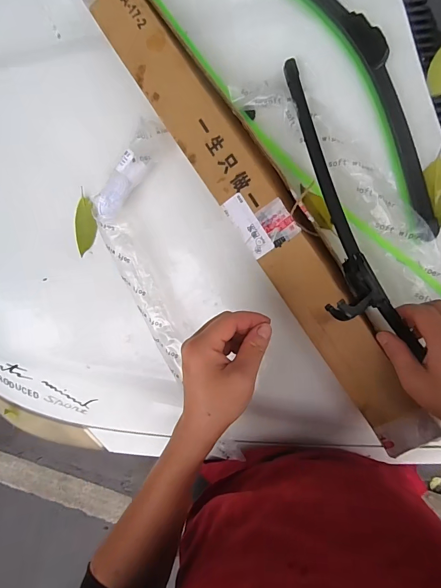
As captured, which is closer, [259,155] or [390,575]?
[390,575]

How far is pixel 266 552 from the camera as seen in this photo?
0.24 metres

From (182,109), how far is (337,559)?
453 mm

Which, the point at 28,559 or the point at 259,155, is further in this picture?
the point at 28,559

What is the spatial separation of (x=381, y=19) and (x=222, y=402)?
446 millimetres

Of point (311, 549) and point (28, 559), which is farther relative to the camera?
point (28, 559)

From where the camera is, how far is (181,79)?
41.8cm

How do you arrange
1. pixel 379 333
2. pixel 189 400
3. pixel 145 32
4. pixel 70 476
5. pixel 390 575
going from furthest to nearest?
pixel 70 476
pixel 145 32
pixel 379 333
pixel 189 400
pixel 390 575

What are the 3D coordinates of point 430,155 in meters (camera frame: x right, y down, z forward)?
(0.235, -0.154, 0.412)

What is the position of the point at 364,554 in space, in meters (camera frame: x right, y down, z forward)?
(0.096, 0.175, 0.230)

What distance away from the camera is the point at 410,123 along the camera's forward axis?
1.338ft

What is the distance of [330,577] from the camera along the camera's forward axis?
0.21 m

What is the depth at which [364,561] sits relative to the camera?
224mm

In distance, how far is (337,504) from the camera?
0.959ft

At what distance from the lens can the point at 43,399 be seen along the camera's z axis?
63.2cm

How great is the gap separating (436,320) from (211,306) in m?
0.26

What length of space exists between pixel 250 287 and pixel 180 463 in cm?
24.3

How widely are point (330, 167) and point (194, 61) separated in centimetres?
19.8

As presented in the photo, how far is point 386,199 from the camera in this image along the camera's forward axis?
15.88 inches

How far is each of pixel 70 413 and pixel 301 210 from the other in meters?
0.52

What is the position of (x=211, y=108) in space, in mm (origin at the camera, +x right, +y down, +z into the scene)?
(-11, -210, 413)

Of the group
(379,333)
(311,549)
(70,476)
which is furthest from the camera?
(70,476)

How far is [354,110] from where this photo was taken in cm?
44.1
